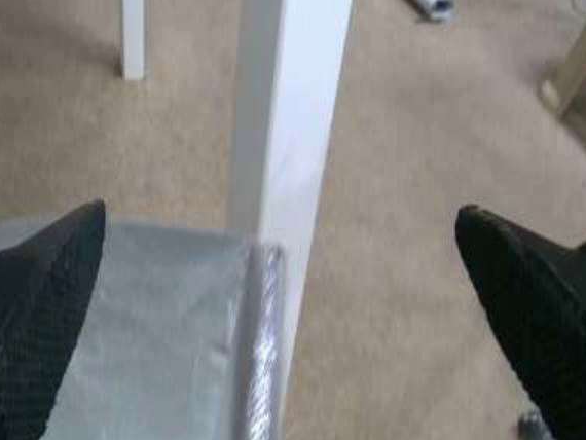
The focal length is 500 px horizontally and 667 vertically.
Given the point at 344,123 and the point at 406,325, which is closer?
the point at 406,325

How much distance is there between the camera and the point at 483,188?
687 millimetres

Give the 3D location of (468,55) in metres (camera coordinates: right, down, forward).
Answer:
(0.321, -0.229, 0.956)

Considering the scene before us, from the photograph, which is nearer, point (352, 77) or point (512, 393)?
point (512, 393)

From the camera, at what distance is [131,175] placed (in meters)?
0.584

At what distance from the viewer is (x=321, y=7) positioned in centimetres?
15.6

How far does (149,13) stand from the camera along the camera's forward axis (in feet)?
2.810

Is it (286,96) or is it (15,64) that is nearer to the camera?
(286,96)

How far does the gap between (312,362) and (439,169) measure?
0.328 m

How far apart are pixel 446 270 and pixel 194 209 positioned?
0.285 m

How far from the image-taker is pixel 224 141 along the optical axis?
662 mm

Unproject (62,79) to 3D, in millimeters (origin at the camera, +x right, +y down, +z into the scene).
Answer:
(-333, -152, 689)

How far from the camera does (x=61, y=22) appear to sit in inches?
31.16

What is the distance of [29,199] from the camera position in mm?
529

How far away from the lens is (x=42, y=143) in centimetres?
59.3

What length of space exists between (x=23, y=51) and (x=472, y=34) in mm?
826

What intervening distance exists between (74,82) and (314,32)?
625 mm

